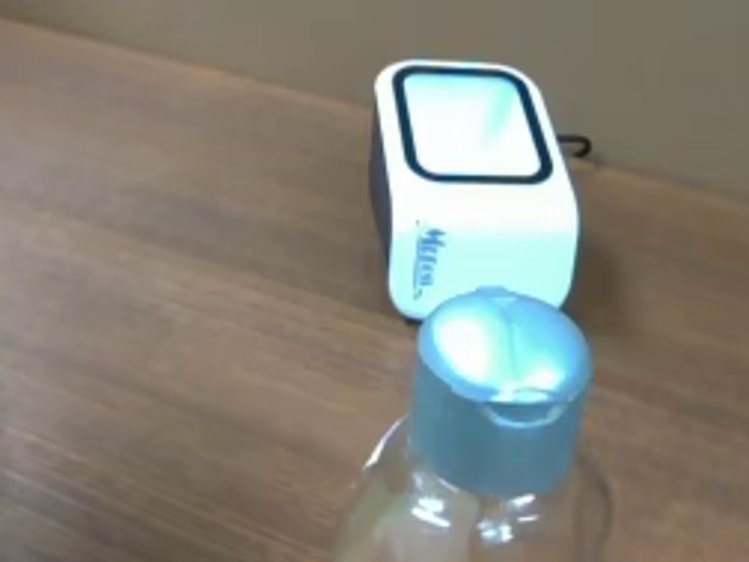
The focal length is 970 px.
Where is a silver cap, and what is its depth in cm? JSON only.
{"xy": [500, 388], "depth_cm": 16.4}
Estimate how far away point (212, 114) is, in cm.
64.6
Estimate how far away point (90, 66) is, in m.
0.701
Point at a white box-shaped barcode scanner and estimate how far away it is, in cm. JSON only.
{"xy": [474, 197], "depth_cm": 44.5}
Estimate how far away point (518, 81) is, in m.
0.511
